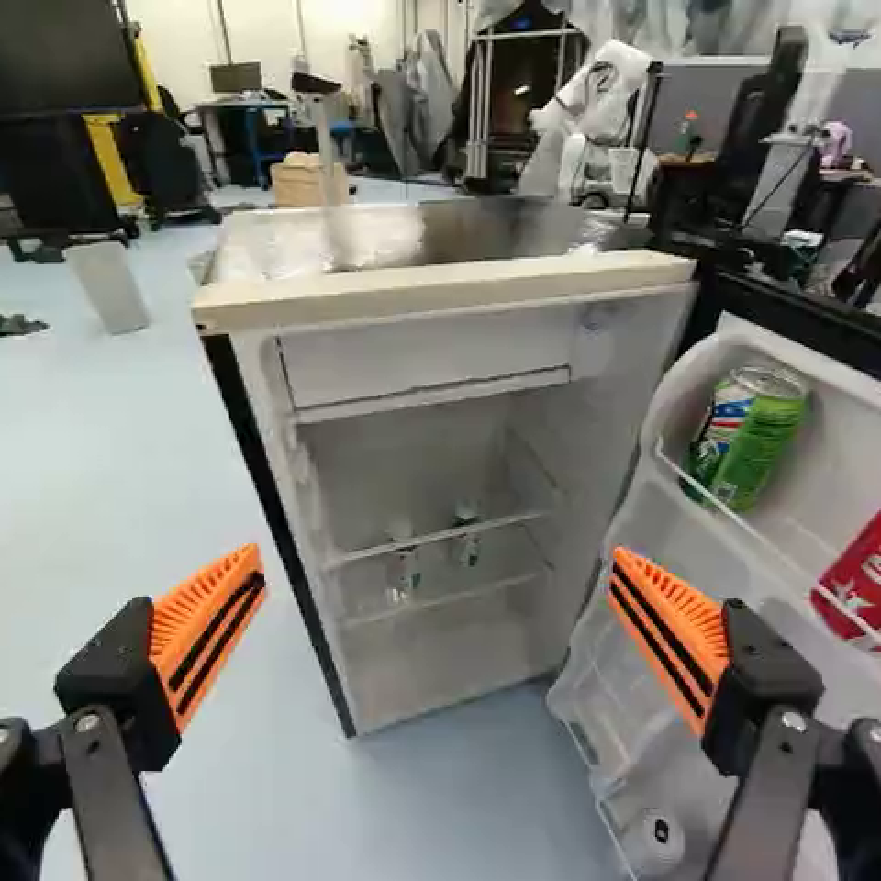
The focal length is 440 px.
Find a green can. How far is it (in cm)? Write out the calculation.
Location: (753, 421)
Edge pixels: (710, 489), (778, 369)
Size in the image = √((778 - 710)² + (489 - 369)²) = 138 px
Physical size ≈ 10.8 cm
Distance from the camera = focal length · physical size / size in the image = 440 · 10.8 / 138 = 34.4 cm
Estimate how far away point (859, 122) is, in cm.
242.8
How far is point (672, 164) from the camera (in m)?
2.262
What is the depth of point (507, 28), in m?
4.032
